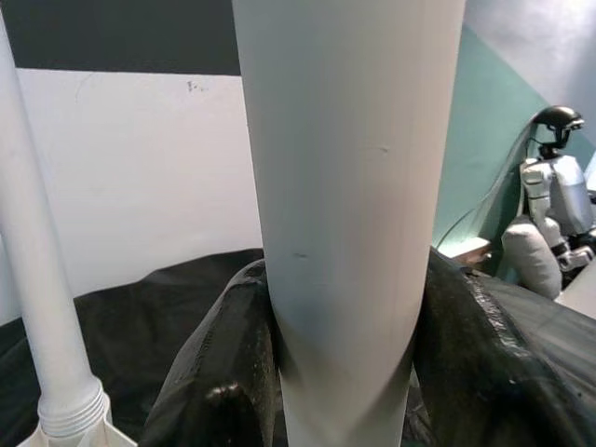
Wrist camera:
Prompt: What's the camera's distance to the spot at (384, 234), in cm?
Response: 6.1

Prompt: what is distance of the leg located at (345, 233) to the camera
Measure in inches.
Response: 2.4

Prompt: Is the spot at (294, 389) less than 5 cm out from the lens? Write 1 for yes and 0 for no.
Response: 0

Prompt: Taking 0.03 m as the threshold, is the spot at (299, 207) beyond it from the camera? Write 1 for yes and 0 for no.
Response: 1

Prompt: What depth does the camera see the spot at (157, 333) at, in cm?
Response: 48.1

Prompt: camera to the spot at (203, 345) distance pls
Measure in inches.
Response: 2.4

